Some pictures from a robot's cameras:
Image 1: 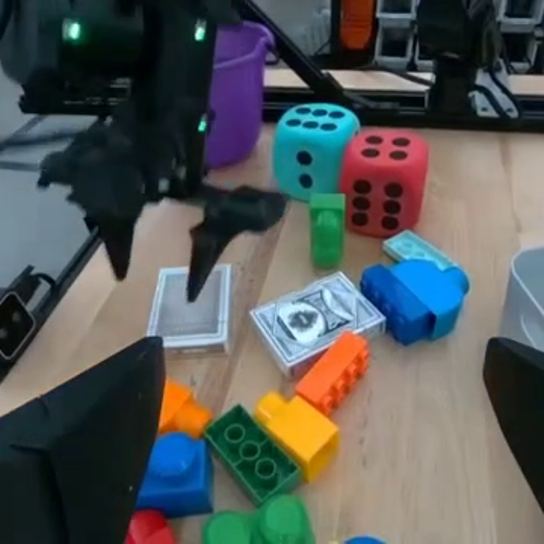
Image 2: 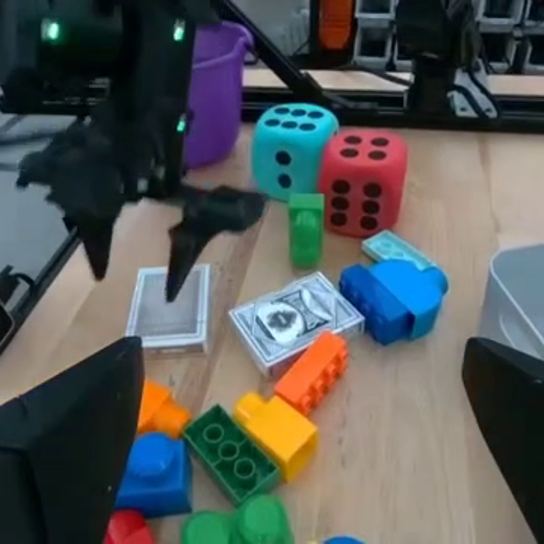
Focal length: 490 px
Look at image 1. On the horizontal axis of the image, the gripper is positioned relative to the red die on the left.
